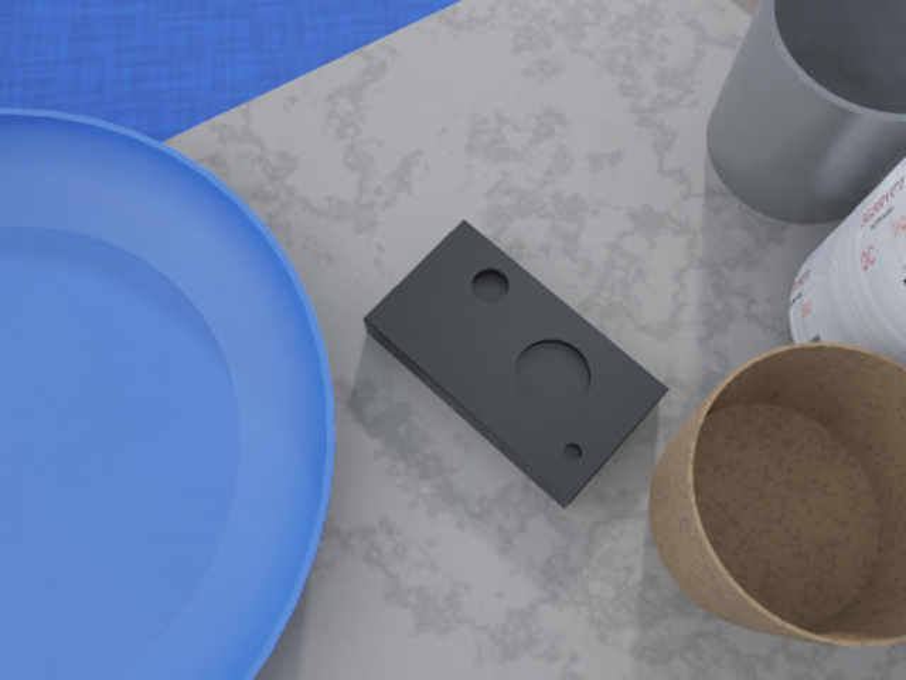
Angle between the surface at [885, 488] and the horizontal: 86°
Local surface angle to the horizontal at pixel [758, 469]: 0°
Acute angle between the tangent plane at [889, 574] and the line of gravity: 4°
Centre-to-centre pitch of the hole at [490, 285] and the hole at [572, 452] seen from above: 5.5 cm
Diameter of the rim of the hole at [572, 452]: 0.5 cm
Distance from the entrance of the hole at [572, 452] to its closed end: 0.4 cm
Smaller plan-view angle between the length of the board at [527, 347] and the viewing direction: 48°
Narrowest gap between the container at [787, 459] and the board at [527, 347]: 1.0 cm
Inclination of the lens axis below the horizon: 72°
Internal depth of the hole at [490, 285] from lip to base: 0.5 cm
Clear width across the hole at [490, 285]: 1.1 cm
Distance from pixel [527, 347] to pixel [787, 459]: 8.2 cm
